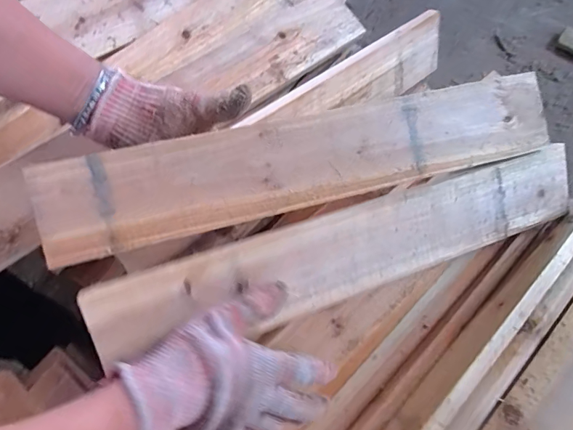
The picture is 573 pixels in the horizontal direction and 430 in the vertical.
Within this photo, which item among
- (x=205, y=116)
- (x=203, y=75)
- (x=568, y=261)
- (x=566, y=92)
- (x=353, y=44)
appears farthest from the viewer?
(x=566, y=92)

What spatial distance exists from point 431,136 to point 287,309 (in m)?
0.219

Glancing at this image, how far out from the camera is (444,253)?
0.433 meters

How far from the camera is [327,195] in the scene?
1.284 ft

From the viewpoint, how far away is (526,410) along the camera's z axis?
1.375 ft

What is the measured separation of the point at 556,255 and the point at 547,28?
0.851 m

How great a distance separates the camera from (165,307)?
0.349m

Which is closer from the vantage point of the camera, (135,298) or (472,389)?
(135,298)

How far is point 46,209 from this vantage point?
338 millimetres

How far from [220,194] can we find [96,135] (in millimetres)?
132

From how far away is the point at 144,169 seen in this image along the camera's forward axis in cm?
35.6

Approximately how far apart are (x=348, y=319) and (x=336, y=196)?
0.435ft

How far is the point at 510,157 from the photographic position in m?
0.436

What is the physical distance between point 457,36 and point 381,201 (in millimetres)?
873

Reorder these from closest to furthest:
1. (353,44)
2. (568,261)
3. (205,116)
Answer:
(205,116)
(568,261)
(353,44)

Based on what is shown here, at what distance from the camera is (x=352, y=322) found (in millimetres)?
437

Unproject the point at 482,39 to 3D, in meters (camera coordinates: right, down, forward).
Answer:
(0.498, -0.446, 1.067)

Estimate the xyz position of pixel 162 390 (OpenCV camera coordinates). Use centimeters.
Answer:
(-8.7, 12.3, 29.4)

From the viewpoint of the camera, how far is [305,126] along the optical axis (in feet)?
1.277

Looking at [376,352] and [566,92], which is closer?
[376,352]

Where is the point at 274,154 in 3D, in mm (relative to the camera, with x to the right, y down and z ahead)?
(-11, -55, 381)

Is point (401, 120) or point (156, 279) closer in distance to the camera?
point (156, 279)

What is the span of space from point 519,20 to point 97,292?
1190 mm
